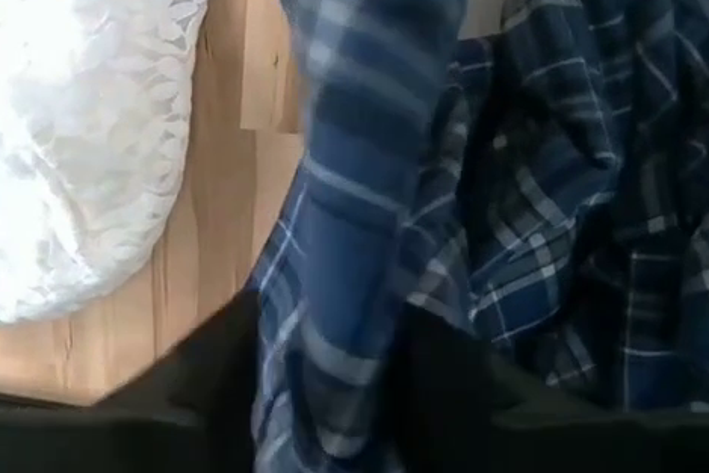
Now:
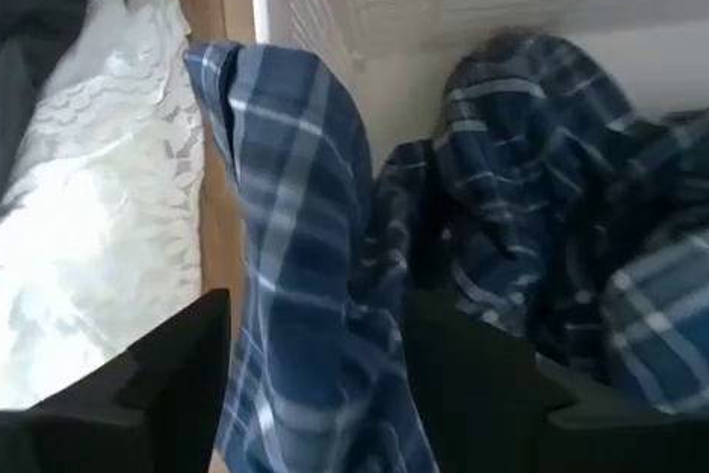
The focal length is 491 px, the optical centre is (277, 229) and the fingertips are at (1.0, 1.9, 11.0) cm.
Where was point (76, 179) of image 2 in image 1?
out of view
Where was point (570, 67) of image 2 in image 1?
out of view
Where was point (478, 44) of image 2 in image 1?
out of view
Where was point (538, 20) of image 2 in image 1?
out of view
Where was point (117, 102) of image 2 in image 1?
out of view
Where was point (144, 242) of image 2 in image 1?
[125, 76]
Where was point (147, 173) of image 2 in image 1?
out of view
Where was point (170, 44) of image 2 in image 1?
out of view
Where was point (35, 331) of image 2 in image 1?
out of view
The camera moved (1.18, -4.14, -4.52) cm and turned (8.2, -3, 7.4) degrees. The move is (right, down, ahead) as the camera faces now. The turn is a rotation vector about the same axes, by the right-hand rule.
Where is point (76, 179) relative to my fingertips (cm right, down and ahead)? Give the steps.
Same point in image 1: out of view, so can't triangulate
Estimated depth: about 30.7 cm
Right of the camera = (x - centre x) * depth / focal length = (76 - 277) * 30.7 / 491 = -12.6 cm
Down from the camera = (y - centre y) * depth / focal length = (179 - 229) * 30.7 / 491 = -3.1 cm
From the fingertips = (right, down, depth) - fingertips = (-12.6, -3.1, 30.7) - (1.0, 1.9, 11.0) = (-13.6, -5.0, 19.7) cm
If I closed now, would that point be between the fingertips? no
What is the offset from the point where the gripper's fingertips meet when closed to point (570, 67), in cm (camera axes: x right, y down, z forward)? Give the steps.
Same point in image 1: out of view, so can't triangulate
Estimated depth: about 26.8 cm
Right of the camera: about 16.2 cm
Down from the camera: about -9.0 cm
From the fingertips = (right, down, depth) - fingertips = (16.2, -9.0, 26.8) - (1.0, 1.9, 11.0) = (15.2, -10.9, 15.8) cm
If I closed now, would that point be between the fingertips? no
